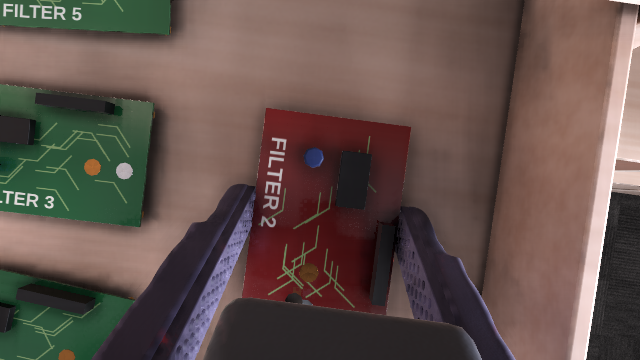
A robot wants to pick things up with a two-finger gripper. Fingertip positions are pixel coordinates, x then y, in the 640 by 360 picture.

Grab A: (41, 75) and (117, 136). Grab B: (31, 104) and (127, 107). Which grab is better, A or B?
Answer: B

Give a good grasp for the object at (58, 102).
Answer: [[77, 135], [80, 75]]

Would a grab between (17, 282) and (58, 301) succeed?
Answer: No

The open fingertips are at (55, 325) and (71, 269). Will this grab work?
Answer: Yes

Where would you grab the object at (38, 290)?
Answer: [[53, 326], [67, 267]]

